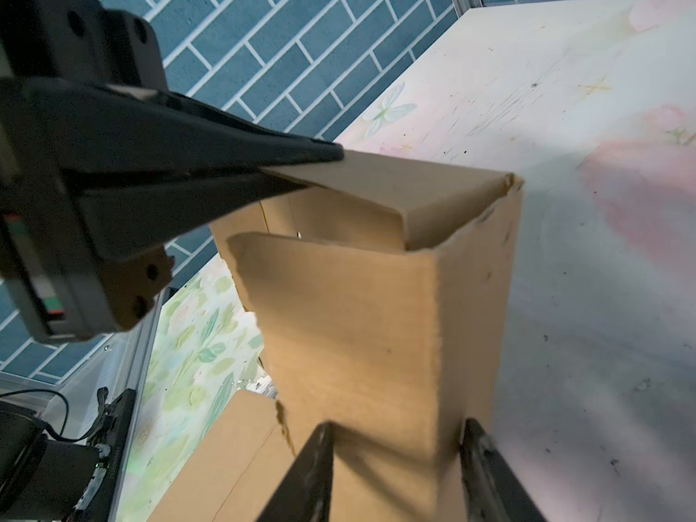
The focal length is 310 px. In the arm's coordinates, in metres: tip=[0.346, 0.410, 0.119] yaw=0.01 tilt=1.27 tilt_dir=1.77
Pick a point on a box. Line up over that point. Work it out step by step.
Box: pixel (373, 367)
Spot straight below the gripper: (388, 436)
Gap right in the picture ≈ 0.013 m, after correcting for the viewing angle (in raw pixels, the point is left of the landing spot)
Gap up in the picture ≈ 0.006 m
Picture right, in the arm's axes = (cos(yaw), sin(yaw)) = (cos(0.01), sin(0.01)) = (1.000, 0.010)
Picture up, in the arm's axes = (-sin(yaw), cos(yaw)) = (-0.010, 1.000)
Move = gap right × picture right + gap up × picture up = 0.013 × (1.000, 0.010) + 0.006 × (-0.010, 1.000) = (0.013, 0.006) m
Goal = tip + move = (0.346, 0.410) + (0.013, 0.006) = (0.359, 0.416) m
Length of the move = √(0.013² + 0.006²) = 0.014 m
Lined up already (within 0.02 m)? 0.014 < 0.02, so yes
